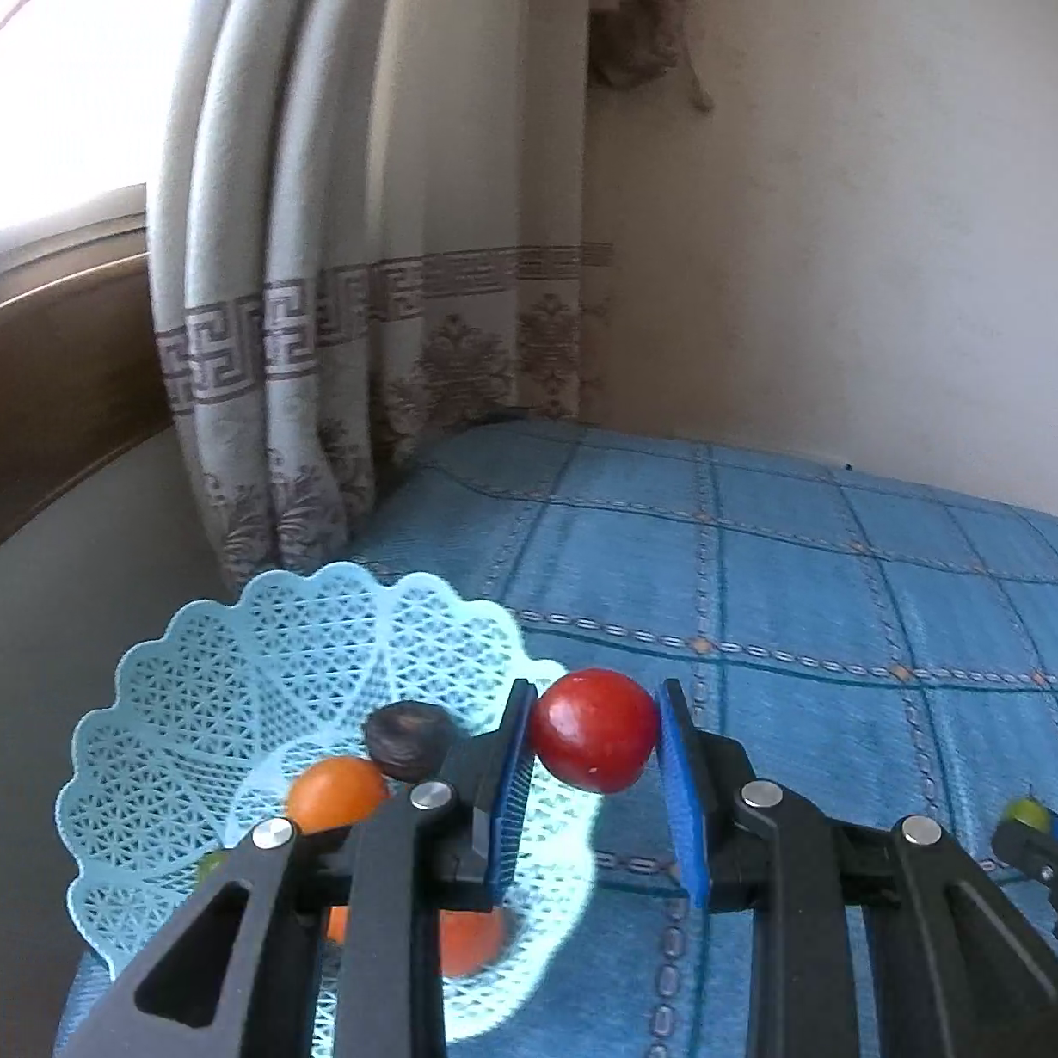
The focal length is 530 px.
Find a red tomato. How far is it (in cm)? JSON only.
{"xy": [595, 728], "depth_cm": 10.4}
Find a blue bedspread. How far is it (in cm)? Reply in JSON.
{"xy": [901, 650], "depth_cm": 28.8}
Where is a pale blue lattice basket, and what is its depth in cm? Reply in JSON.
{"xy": [265, 685], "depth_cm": 21.3}
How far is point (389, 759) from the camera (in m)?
0.185
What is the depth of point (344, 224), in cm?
24.0
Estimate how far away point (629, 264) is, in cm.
95.4
